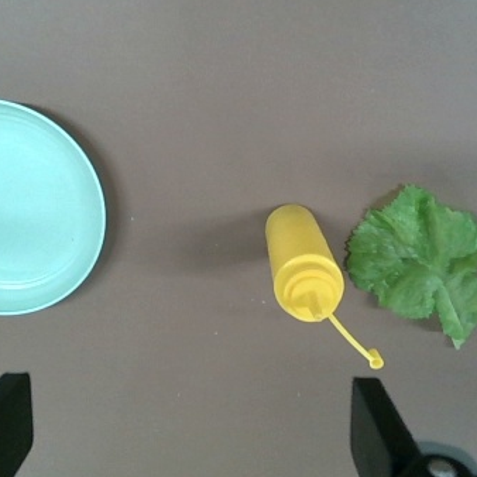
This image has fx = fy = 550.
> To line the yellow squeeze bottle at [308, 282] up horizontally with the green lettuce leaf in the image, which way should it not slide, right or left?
Left
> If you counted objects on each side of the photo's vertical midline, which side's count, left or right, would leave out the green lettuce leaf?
Left
